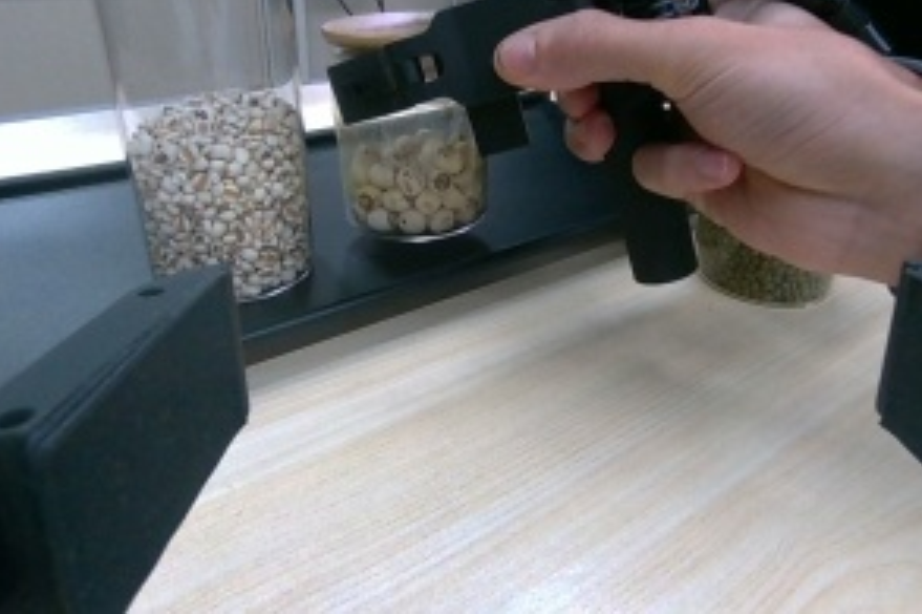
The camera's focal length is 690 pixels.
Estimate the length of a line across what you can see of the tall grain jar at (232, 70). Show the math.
Actual size ≈ 6.1 cm
Edge pixels: (114, 89), (297, 60)
Size in the image = √((297 − 114)² + (89 − 60)²) = 185 px
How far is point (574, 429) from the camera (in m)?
0.224
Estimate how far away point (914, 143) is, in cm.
18.7
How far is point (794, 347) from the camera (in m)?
0.275
